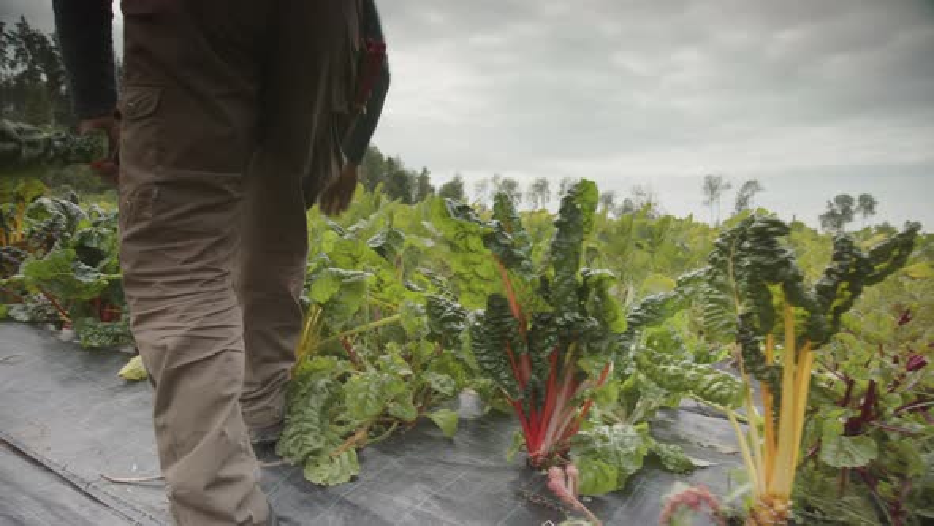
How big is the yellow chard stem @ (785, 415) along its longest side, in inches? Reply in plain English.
Roughly 11.0 inches at its longest.
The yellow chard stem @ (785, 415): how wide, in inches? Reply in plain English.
roughly 0.8 inches
